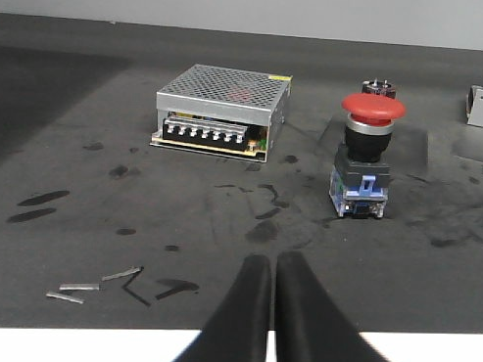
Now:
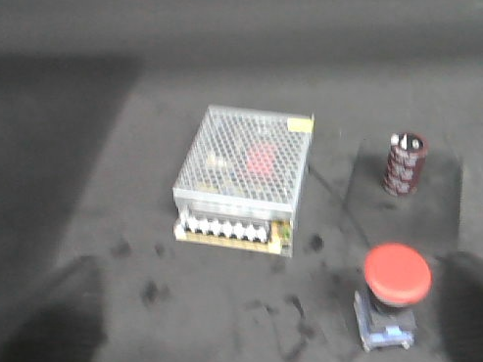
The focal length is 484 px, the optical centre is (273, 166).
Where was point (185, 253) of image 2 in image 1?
[160, 154]
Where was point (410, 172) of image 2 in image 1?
hidden
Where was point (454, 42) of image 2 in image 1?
[413, 79]
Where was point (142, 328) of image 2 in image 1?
[107, 189]
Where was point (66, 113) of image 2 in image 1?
[53, 77]
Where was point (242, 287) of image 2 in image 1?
[215, 175]
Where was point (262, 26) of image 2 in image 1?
[244, 57]
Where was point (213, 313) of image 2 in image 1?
[184, 187]
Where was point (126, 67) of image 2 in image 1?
[117, 62]
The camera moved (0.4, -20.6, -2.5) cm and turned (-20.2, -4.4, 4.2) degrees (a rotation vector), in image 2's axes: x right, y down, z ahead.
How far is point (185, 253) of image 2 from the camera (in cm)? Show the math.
In image 1: (160, 154)
Lens distortion: small
Without the rotation = (160, 154) rotated by (20.2, 4.4, -4.2) degrees = (185, -16)
Disparity in y = -16 − 253 = -269 px
Pixels from centre = -16 − 166 = -182 px
Depth = (focal length × move down − pixels from centre × move ahead) / disparity = (484 × (-20.6) − (-182) × (-2.5)) / (-269) = (-9970.4 − 455) / (-269) = -10425.4 / (-269) = 38.8 cm
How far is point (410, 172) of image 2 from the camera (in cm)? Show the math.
In image 1: hidden, so can't triangulate
Depth ≈ 40.3 cm
